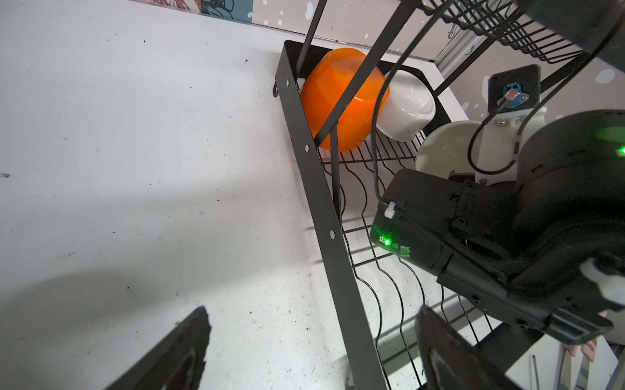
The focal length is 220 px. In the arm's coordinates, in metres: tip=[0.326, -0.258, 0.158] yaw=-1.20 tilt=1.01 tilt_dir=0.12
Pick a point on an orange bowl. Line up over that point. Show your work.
Orange bowl: pixel (322, 90)
Spot straight below the gripper: (253, 318)
Gap right in the picture ≈ 0.041 m
Gap up in the picture ≈ 0.219 m
Picture right, in the arm's axes = (cos(yaw), sin(yaw)) = (cos(-1.20), sin(-1.20)) = (0.362, -0.932)
Picture up, in the arm's axes = (-sin(yaw), cos(yaw)) = (0.932, 0.362)
Move = gap right · picture right + gap up · picture up = 0.041 · (0.362, -0.932) + 0.219 · (0.932, 0.362) = (0.219, 0.041) m
Goal = tip + move = (0.326, -0.258) + (0.219, 0.041) = (0.545, -0.217) m
Distance to move = √(0.219² + 0.041²) = 0.223 m
Lined up before the move (within 0.02 m)? 0.223 ≥ 0.02, so no
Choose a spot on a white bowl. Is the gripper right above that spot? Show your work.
White bowl: pixel (405, 108)
Spot straight below the gripper: (253, 318)
Gap right in the picture ≈ 0.180 m
Gap up in the picture ≈ 0.253 m
Picture right, in the arm's axes = (cos(yaw), sin(yaw)) = (cos(-1.20), sin(-1.20)) = (0.362, -0.932)
Picture up, in the arm's axes = (-sin(yaw), cos(yaw)) = (0.932, 0.362)
Move = gap right · picture right + gap up · picture up = 0.180 · (0.362, -0.932) + 0.253 · (0.932, 0.362) = (0.301, -0.076) m
Goal = tip + move = (0.326, -0.258) + (0.301, -0.076) = (0.627, -0.334) m
Distance to move = √(0.301² + (-0.076)²) = 0.310 m
Lined up (within 0.02 m)? 0.310 ≥ 0.02, so no
